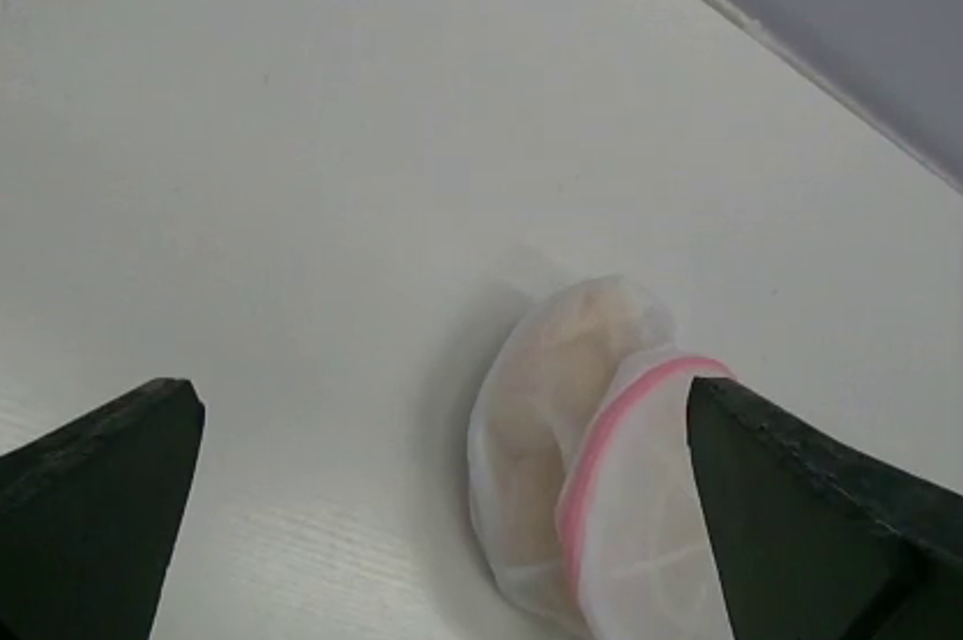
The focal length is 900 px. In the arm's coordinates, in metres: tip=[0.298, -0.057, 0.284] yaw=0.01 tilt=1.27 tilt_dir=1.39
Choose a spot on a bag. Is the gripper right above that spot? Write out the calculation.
Bag: pixel (586, 505)
Going straight down, the gripper lands at: (127, 523)
Offset right in the picture: about 0.173 m
Offset up in the picture: about 0.008 m
Picture right, in the arm's axes = (cos(yaw), sin(yaw)) = (cos(0.01), sin(0.01)) = (1.000, 0.010)
Picture up, in the arm's axes = (-sin(yaw), cos(yaw)) = (-0.010, 1.000)
Move = offset right * picture right + offset up * picture up = 0.173 * (1.000, 0.010) + 0.008 * (-0.010, 1.000) = (0.173, 0.010) m
Goal = tip + move = (0.298, -0.057) + (0.173, 0.010) = (0.471, -0.047) m
Length of the move = sqrt(0.173^2 + 0.010^2) = 0.173 m
Lined up (within 0.02 m)? 0.173 >= 0.02, so no
